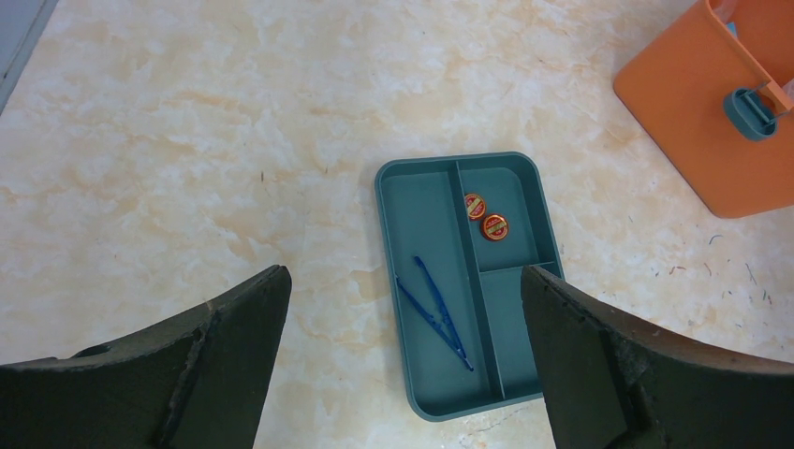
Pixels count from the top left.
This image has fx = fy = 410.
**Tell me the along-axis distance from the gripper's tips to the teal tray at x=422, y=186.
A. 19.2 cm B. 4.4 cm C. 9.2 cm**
A. 19.2 cm

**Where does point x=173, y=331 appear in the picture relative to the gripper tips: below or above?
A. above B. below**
B. below

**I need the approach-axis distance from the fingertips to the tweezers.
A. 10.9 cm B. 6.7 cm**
B. 6.7 cm

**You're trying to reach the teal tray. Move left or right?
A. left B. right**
B. right

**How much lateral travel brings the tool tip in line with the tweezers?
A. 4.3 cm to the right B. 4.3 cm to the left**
A. 4.3 cm to the right

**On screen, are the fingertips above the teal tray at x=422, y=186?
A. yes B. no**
B. no

